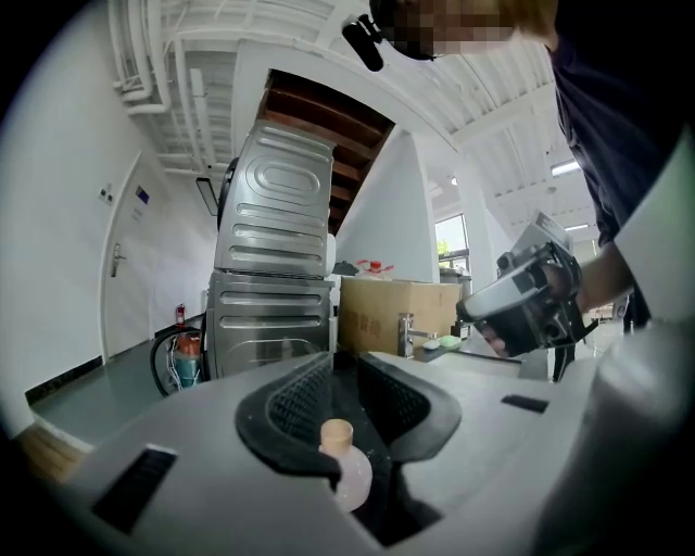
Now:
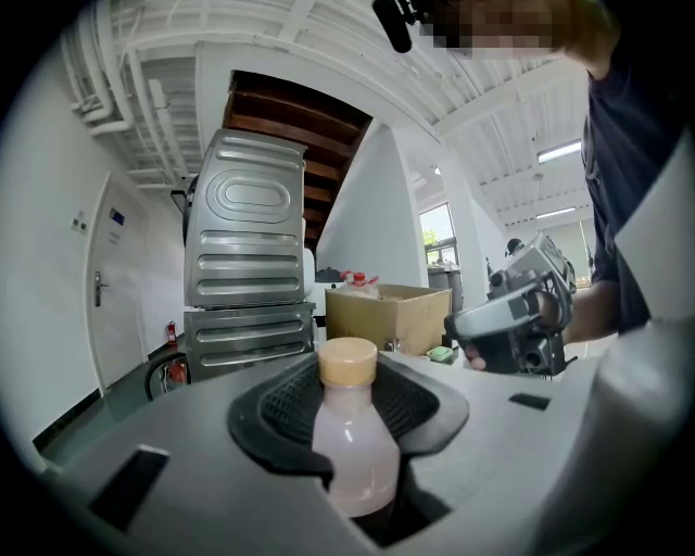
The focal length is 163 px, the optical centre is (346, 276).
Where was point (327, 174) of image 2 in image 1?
[349, 174]
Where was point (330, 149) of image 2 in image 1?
[354, 150]
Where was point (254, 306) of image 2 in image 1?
[278, 276]
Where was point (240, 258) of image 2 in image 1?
[270, 232]
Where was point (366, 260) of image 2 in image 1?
[380, 257]
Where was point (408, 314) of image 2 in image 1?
[421, 297]
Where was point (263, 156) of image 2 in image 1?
[297, 147]
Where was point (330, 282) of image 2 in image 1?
[345, 274]
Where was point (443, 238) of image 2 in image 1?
[455, 249]
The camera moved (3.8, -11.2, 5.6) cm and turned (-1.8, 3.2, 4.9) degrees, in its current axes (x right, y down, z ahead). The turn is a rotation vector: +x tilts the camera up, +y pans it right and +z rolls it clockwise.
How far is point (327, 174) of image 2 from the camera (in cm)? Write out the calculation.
Same point in image 1: (349, 174)
Lens distortion: too large to triangulate
Estimated depth ≈ 158.4 cm
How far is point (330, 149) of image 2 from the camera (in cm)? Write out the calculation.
Same point in image 1: (354, 150)
Lens distortion: too large to triangulate
Estimated depth ≈ 136.8 cm
